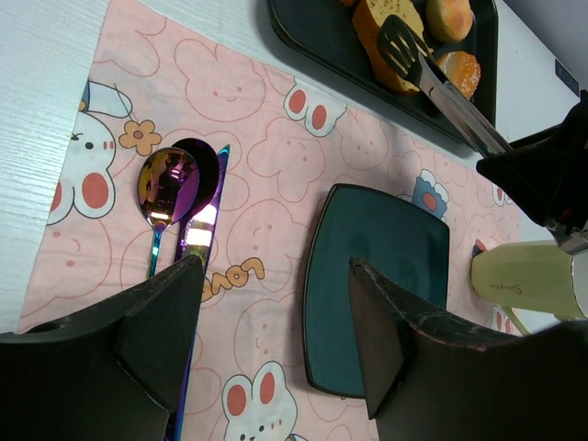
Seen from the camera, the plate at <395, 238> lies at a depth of 0.348m.
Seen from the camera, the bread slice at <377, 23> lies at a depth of 0.347m.
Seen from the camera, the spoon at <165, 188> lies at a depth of 0.225m.
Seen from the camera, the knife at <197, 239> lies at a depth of 0.259m.
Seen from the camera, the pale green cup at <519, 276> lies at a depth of 0.384m.
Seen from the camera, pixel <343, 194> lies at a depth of 0.312m.
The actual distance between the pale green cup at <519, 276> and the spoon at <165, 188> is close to 0.371m.
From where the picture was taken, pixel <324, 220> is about 0.301m away.
